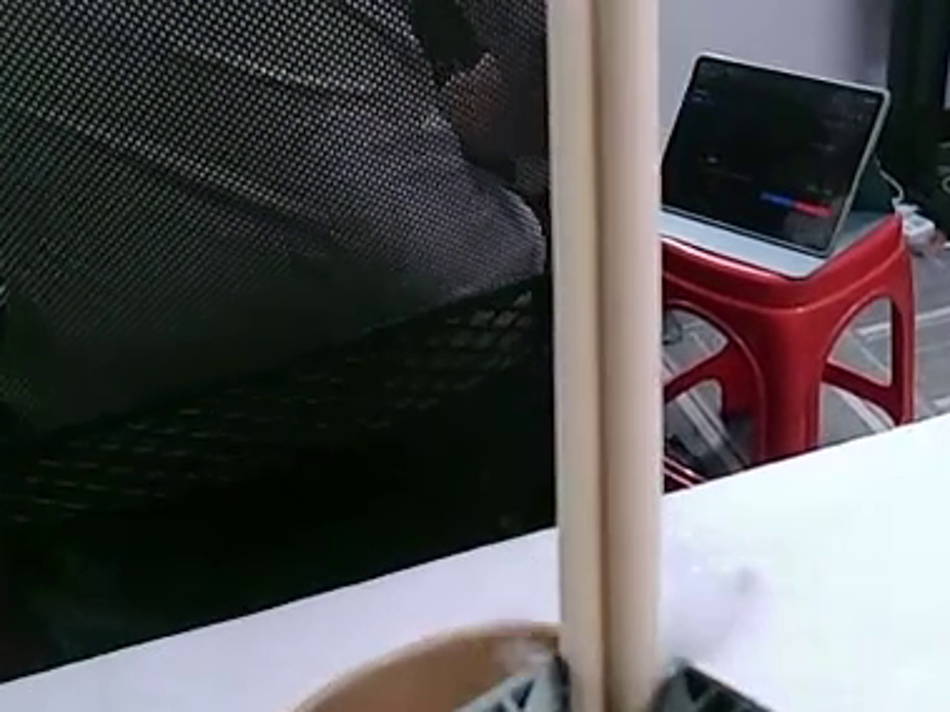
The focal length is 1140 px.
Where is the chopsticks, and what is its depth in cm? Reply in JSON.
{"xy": [602, 251], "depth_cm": 13.1}
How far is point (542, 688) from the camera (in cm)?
13.0
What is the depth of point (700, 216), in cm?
133.0
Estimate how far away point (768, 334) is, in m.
1.258
